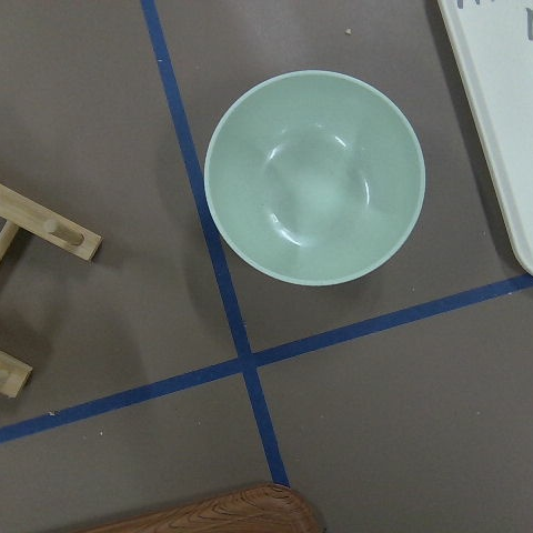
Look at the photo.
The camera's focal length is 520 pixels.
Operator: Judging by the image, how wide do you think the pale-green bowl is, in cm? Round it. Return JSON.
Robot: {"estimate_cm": 13}
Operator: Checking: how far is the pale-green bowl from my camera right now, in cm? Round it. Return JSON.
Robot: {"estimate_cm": 36}
